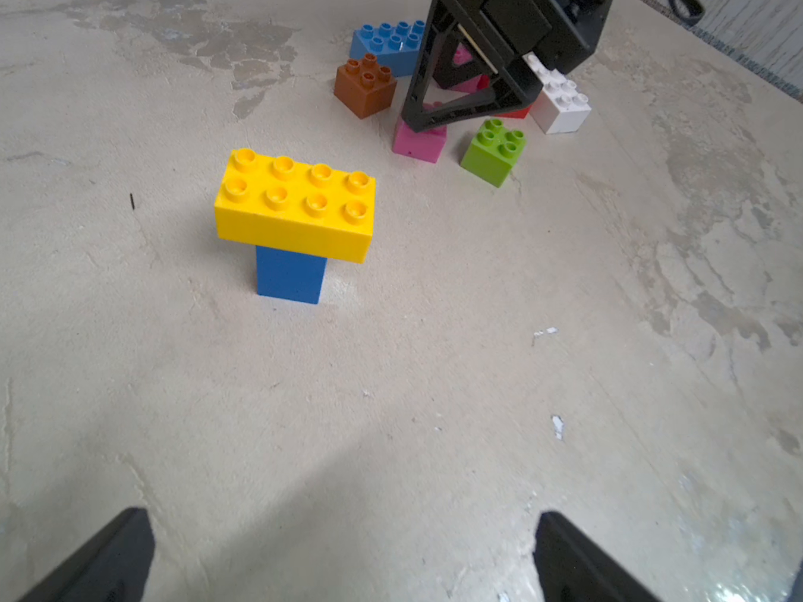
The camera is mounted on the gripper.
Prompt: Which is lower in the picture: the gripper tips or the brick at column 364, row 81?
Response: In the picture, the gripper tips appear lower than the brick at column 364, row 81.

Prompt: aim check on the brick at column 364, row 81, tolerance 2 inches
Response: no

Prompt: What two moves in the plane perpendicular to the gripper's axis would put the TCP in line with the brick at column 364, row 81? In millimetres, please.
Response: You'd move 11 millimetres right and 91 millimetres up.

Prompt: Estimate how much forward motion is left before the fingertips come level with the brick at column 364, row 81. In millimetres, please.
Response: Around 237 millimetres to go.

